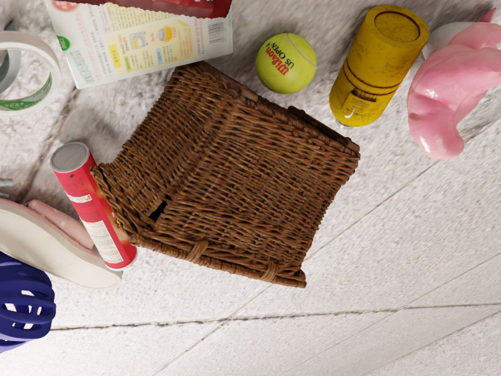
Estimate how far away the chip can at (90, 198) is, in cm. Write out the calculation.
Opposite edges: (63, 145), (129, 264)
Real size across the line of sight: about 18.1 cm
Size in the image = sqrt((129 - 63)^2 + (264 - 145)^2) = 136 px
Focal length: about 560 px
Distance from the camera = focal length * real size / size in the image = 560 * 18.1 / 136 = 74.5 cm
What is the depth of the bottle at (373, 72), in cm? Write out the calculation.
Opposite edges: (408, 9), (339, 122)
Real size across the line of sight: about 15.6 cm
Size in the image = sqrt((408 - 339)^2 + (122 - 9)^2) = 132 px
Distance from the camera = focal length * real size / size in the image = 560 * 15.6 / 132 = 66.2 cm
